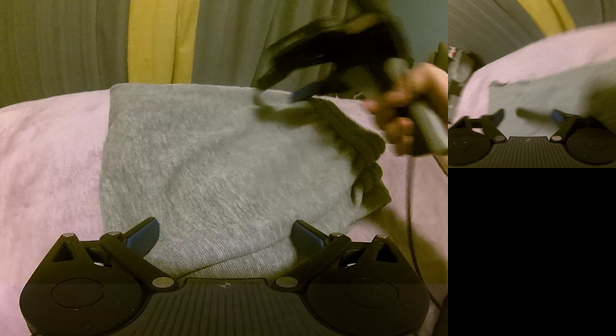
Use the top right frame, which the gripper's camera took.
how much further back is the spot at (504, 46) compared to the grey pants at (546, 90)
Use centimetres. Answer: Something like 101.7 cm.
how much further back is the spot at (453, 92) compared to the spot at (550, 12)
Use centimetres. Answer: Something like 56.7 cm.
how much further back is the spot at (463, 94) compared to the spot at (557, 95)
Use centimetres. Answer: Something like 40.8 cm.
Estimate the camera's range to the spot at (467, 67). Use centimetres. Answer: Its depth is about 135.5 cm.
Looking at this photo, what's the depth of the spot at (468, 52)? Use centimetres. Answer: The spot at (468, 52) sits about 132.4 cm away.
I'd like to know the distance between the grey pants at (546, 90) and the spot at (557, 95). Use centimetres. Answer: Close to 2.2 cm.
